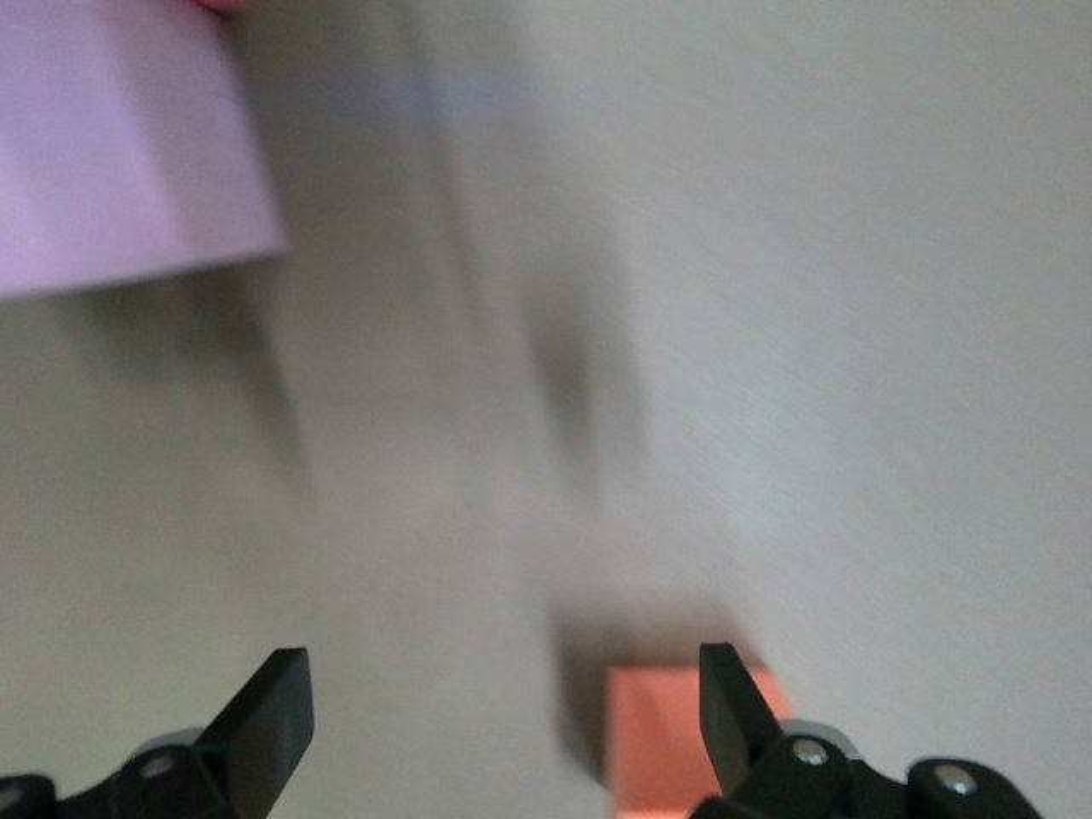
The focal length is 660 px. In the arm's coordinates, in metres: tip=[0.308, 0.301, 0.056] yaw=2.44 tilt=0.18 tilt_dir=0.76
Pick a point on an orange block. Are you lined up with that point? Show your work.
Orange block: at (664, 743)
Spot straight below the gripper: (519, 534)
Error right in the image ≈ 0.046 m
Error up in the image ≈ -0.055 m
Image right, in the arm's axes = (cos(yaw), sin(yaw)) = (cos(2.44), sin(2.44)) = (-0.764, 0.645)
Image up, in the arm's axes = (-sin(yaw), cos(yaw)) = (-0.645, -0.764)
Move = error right · image right + error up · image up = 0.046 · (-0.764, 0.645) + (-0.055) · (-0.645, -0.764) = (0.000, 0.072) m
New position = tip + move = (0.308, 0.301) + (0.000, 0.072) = (0.308, 0.373) m
Length of the move = √(0.000² + 0.072²) = 0.072 m
Lined up (within 0.02 m)? 0.072 ≥ 0.02, so no
